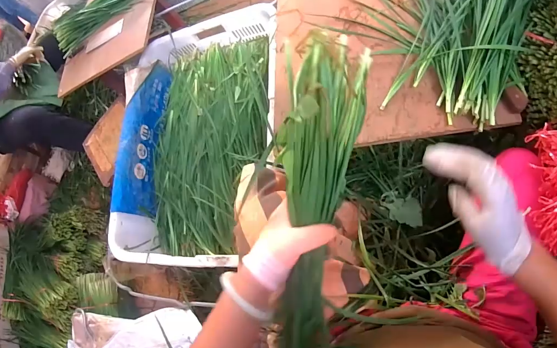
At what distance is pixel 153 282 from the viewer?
41.35 inches

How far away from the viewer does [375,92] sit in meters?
0.580

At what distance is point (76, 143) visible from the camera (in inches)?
46.56

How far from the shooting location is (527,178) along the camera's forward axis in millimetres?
409

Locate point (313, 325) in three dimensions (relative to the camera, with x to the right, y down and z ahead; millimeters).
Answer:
(44, 195, 400)

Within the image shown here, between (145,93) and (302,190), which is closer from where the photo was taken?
(302,190)

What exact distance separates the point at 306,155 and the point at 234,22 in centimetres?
70.9

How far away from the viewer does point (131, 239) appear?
80.8cm

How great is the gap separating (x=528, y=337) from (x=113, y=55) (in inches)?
47.74

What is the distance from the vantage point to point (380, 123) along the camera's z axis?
1.847ft

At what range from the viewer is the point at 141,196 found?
888mm

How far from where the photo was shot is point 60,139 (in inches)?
45.52

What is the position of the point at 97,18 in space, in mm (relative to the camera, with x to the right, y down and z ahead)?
(-655, -559, 997)

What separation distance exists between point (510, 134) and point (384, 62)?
329mm

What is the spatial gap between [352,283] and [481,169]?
28.3cm

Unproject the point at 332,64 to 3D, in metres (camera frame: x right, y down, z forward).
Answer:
(0.057, -0.115, 0.338)

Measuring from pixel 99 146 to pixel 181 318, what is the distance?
2.333ft

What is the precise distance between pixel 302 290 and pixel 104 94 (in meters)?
1.231

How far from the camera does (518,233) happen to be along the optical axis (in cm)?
28.8
